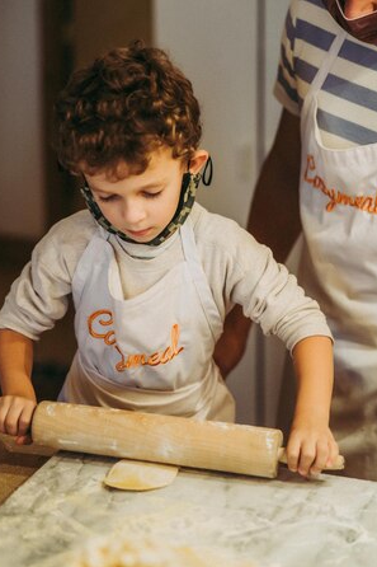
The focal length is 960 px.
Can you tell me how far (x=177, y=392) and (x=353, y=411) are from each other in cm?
30

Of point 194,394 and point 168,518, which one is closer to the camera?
point 168,518

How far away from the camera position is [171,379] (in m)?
1.32

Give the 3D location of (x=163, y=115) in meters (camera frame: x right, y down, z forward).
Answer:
(-0.03, -0.20, 1.17)

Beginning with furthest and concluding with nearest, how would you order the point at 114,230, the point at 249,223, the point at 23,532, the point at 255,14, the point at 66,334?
the point at 66,334
the point at 255,14
the point at 249,223
the point at 114,230
the point at 23,532

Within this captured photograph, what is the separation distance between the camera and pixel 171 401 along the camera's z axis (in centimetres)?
134

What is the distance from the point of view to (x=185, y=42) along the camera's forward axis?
2.15m

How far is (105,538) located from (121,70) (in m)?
0.56

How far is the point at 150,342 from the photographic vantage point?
129 centimetres

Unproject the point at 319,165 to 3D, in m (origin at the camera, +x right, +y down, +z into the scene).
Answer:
(0.19, -0.17, 1.38)

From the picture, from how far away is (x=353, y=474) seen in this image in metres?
1.50

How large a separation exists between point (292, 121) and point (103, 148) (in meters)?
0.49

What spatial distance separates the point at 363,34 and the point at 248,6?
87 cm

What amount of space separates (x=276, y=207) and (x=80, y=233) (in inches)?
15.1

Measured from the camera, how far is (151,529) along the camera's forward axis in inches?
39.9

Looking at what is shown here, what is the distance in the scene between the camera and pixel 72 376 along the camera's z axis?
4.64 ft

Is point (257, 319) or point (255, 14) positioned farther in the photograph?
point (255, 14)

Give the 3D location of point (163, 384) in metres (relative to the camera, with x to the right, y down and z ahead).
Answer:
(-0.03, 0.14, 1.33)

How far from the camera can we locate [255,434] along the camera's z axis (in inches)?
43.8

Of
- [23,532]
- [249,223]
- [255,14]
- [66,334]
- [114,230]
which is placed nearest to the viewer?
[23,532]

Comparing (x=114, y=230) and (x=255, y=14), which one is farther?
(x=255, y=14)

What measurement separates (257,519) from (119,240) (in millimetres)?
439

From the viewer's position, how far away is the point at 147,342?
1289 mm
